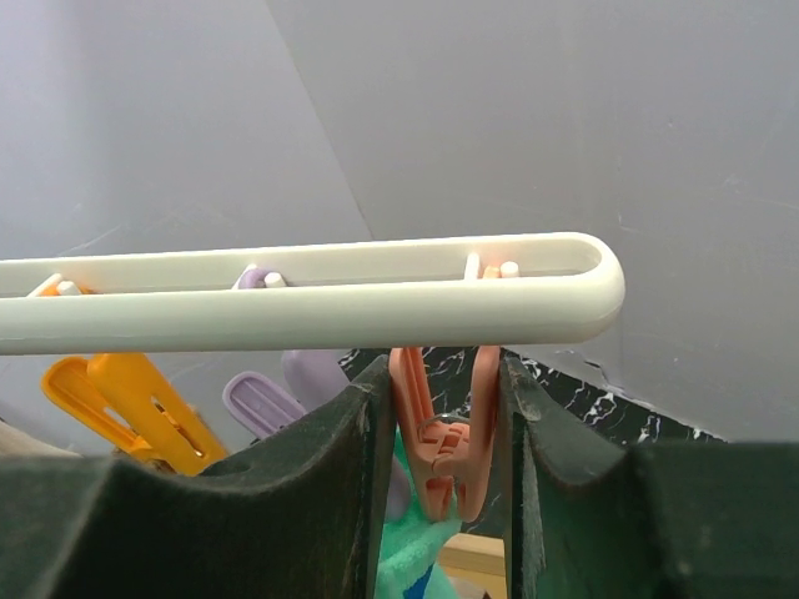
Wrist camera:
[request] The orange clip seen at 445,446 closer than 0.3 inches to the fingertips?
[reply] no
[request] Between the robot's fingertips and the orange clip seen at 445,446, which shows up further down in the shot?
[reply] the orange clip seen at 445,446
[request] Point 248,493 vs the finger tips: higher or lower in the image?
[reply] lower
